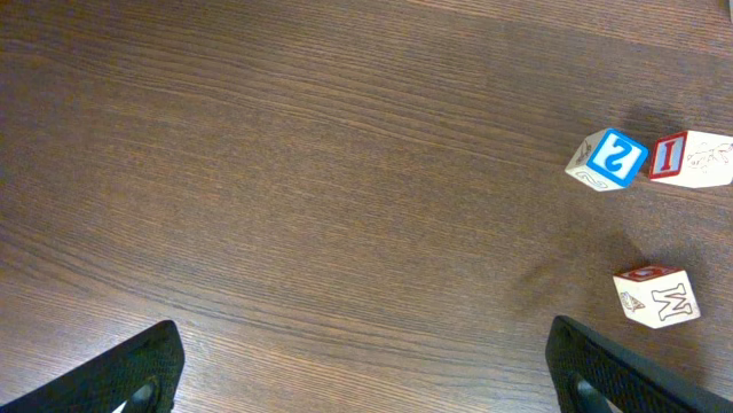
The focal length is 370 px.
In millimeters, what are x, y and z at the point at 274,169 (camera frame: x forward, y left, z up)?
(285, 71, 29)

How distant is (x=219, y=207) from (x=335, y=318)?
123 millimetres

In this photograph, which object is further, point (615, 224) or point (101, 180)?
point (101, 180)

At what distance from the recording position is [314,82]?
28.5 cm

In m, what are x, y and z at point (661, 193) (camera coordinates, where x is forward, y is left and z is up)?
(0.263, -0.210, 0.010)

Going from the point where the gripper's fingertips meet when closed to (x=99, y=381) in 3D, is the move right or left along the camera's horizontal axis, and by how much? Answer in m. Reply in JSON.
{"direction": "left", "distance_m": 0.047}

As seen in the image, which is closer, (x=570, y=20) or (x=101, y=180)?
(x=570, y=20)

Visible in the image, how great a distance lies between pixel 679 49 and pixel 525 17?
0.112 metres

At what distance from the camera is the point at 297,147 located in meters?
0.284

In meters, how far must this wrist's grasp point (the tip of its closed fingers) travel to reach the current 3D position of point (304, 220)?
0.194

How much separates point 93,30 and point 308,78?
0.186 metres

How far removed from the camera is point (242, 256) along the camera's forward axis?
0.284 m

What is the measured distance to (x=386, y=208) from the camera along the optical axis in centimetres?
27.7

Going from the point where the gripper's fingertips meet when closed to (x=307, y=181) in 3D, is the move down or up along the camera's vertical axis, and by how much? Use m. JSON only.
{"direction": "up", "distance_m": 0.053}

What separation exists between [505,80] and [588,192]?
10.1 cm

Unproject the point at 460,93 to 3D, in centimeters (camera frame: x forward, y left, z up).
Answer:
(27.7, -7.0, 8.5)

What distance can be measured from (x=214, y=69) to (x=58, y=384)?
0.277 m

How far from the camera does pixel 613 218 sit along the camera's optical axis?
0.265m

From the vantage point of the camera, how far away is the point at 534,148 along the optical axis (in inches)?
10.67

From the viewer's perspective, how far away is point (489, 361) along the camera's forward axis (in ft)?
0.878

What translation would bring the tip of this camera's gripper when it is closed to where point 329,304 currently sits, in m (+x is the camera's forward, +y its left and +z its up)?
(0.183, 0.027, -0.039)

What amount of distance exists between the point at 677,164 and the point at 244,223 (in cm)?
30.1

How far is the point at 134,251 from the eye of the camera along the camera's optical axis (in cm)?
29.1

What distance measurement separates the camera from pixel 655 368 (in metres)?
0.070
